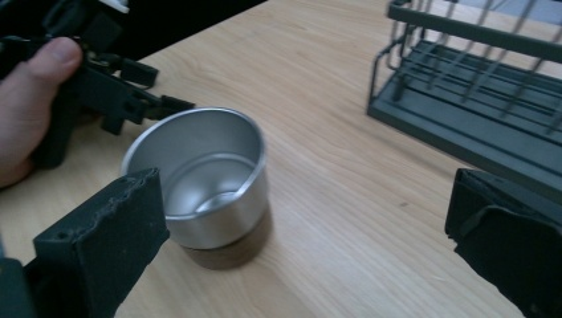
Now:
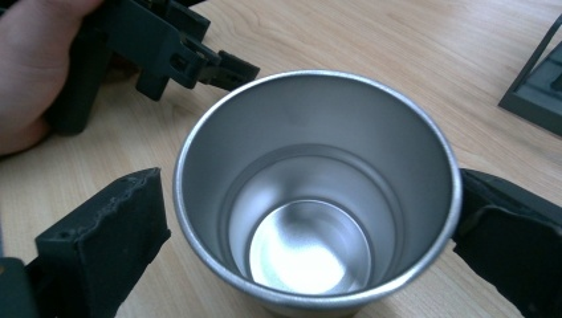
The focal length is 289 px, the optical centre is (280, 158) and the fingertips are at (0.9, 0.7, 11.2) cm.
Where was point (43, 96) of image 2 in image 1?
[32, 140]
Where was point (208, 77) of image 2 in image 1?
[154, 115]
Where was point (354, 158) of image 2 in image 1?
[246, 159]
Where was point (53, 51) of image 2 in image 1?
[40, 108]
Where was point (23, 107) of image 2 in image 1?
[18, 149]
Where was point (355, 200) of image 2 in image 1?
[252, 188]
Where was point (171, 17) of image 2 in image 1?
[126, 71]
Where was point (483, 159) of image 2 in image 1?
[350, 152]
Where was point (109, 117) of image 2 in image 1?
[82, 151]
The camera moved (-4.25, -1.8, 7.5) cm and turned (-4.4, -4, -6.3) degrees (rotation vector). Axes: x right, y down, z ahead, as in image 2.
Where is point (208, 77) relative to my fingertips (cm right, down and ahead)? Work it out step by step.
In image 1: (154, 115)
Lens distortion: small
With the camera's turn undone = (154, 115) rotated by (4.4, 4, 6.3) degrees = (182, 81)
Shift in x = 182 − 208 = -26 px
Pixels from centre = 182 − 280 = -98 px
Depth = (focal length × move right − pixels from centre × move ahead) ÷ shift = (289 × (-4.25) − (-98) × 7.5) ÷ (-26) = (-1228.25 − (-735)) ÷ (-26) = -493.25 ÷ (-26) = 19.0 cm
Right of the camera = (x − centre x) × depth ÷ focal length = (208 − 280) × 19.0 ÷ 289 = -4.7 cm
Down from the camera = (y − centre y) × depth ÷ focal length = (77 − 158) × 19.0 ÷ 289 = -5.3 cm
Offset = (right, down, depth) − fingertips = (-4.7, -5.3, 19.0) − (0.9, 0.7, 11.2) = (-5.6, -6.0, 7.8) cm
Between the fingers? no
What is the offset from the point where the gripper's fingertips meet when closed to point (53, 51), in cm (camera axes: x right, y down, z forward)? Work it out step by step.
In image 1: (40, 108)
Lens distortion: small, but there's too little parallax to triangulate reliably
Estimated depth ≈ 15.7 cm
Right of the camera ≈ -12.5 cm
Down from the camera ≈ -5.9 cm
Offset = (right, down, depth) − fingertips = (-12.5, -5.9, 15.7) − (0.9, 0.7, 11.2) = (-13.4, -6.6, 4.5) cm
Between the fingers? no
